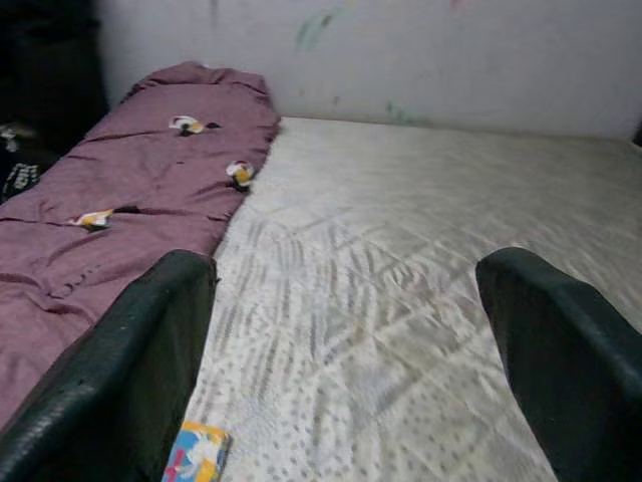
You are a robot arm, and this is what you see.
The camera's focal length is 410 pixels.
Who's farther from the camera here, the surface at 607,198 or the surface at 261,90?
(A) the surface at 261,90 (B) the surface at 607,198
A
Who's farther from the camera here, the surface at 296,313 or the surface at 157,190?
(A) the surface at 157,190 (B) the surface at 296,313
A
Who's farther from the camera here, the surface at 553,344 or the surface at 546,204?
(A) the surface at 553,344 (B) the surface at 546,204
B
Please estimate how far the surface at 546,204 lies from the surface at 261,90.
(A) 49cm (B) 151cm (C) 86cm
C
